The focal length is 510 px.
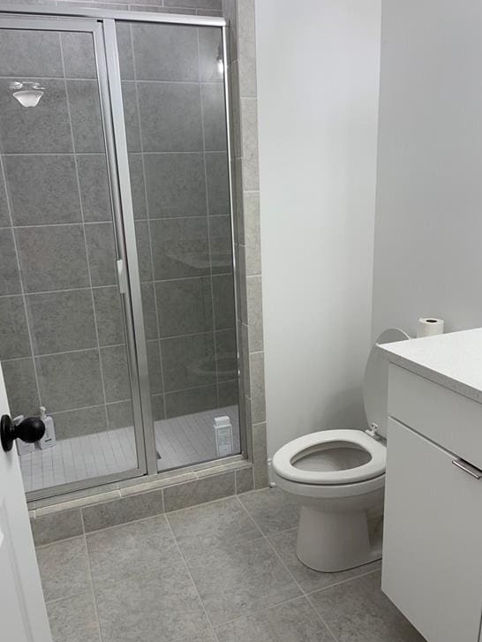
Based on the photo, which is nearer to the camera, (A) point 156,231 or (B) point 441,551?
(B) point 441,551

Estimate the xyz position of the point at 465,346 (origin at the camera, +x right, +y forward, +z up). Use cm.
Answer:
(60, 138, -7)

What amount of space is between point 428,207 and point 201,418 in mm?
1331

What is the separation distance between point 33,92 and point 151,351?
46.3 inches

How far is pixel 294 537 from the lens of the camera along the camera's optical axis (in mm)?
2066

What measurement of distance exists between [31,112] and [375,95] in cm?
144

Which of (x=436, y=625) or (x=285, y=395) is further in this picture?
(x=285, y=395)

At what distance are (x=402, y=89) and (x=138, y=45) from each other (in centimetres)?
103

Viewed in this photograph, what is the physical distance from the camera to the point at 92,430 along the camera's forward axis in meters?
2.55

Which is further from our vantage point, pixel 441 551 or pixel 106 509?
pixel 106 509

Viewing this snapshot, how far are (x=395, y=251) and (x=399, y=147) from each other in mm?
418

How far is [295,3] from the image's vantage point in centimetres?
198

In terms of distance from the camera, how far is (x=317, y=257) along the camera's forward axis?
7.45 feet

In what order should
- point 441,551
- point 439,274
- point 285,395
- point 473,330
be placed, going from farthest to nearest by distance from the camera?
point 285,395
point 439,274
point 473,330
point 441,551

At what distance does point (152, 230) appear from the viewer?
2.13 m

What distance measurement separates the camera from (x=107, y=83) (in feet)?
6.31

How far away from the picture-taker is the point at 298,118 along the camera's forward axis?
6.87ft

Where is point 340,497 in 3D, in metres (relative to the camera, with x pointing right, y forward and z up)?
(0.34, 1.74, -0.60)

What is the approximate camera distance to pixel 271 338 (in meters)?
2.28

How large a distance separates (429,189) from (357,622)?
1.53 metres

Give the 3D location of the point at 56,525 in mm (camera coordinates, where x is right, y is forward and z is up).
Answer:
(-748, 2083, -832)

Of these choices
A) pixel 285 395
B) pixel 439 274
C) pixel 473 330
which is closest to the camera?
pixel 473 330

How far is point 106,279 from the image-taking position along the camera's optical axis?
7.55ft
